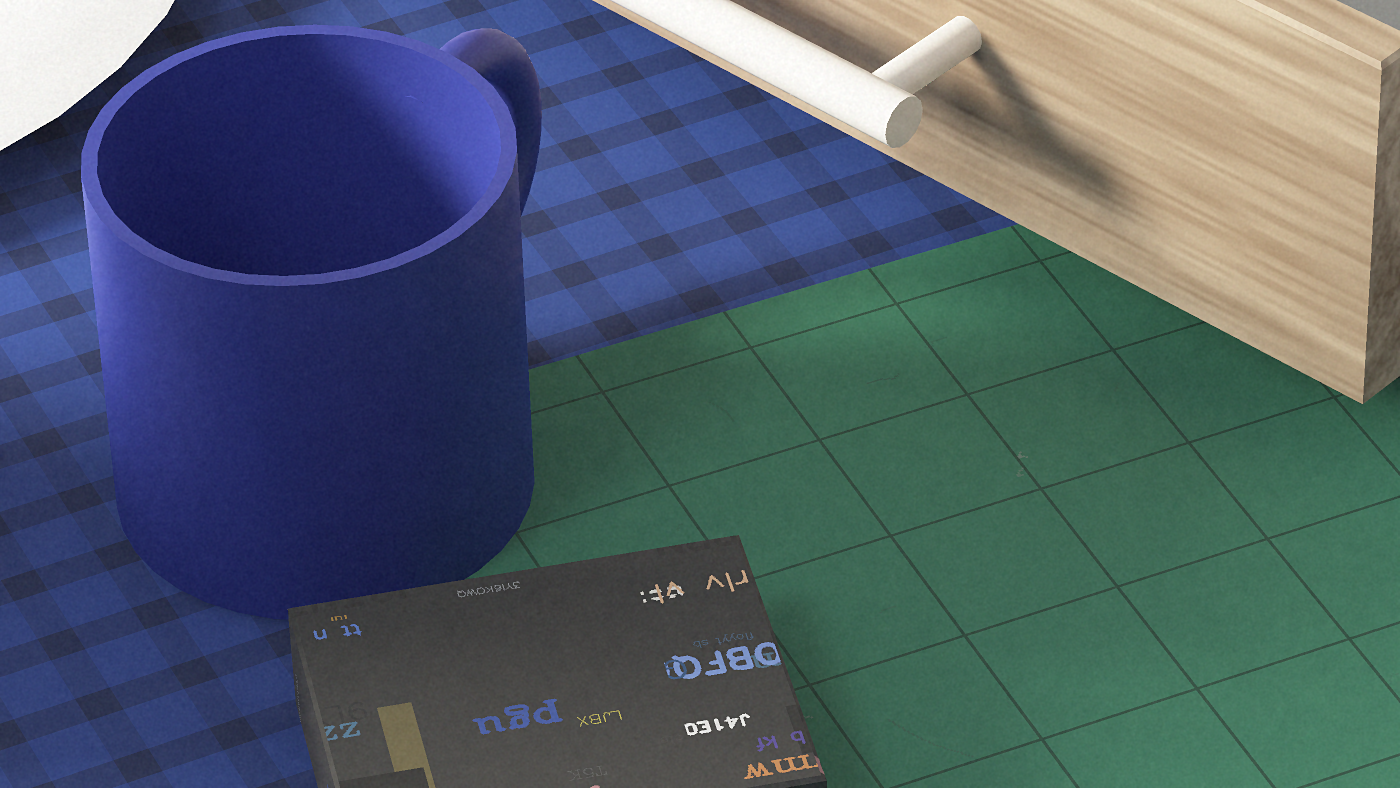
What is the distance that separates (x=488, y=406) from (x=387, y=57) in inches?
2.85

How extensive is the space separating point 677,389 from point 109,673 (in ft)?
0.440

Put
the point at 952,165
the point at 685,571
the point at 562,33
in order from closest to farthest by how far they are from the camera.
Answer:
the point at 685,571 < the point at 952,165 < the point at 562,33

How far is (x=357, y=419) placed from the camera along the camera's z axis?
1.146m

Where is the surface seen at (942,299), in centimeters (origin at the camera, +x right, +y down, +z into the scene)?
(4.9, -1.9, 124.7)

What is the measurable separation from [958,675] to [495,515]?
96mm

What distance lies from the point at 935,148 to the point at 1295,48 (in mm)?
111

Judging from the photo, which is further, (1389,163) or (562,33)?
(562,33)

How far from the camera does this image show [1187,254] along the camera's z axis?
1202 millimetres

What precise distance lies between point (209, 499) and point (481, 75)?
10.3cm

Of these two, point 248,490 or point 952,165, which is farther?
point 952,165

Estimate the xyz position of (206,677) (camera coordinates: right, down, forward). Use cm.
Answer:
(-9.3, 5.3, 116.4)

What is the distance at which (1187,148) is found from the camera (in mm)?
1187

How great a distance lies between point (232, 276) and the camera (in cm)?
112.7

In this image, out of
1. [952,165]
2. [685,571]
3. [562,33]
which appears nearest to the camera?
[685,571]

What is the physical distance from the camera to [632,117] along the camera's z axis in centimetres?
129.9

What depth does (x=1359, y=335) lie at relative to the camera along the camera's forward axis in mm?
1178

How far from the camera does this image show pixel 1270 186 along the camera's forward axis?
46.26 inches

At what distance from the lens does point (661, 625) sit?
3.719ft

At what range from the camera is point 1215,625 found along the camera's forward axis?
1.168 m

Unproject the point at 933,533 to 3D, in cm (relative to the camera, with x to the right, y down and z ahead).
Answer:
(4.5, 2.7, 119.1)

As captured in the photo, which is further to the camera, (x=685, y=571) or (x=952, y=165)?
(x=952, y=165)

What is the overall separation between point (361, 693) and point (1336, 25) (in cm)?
21.9
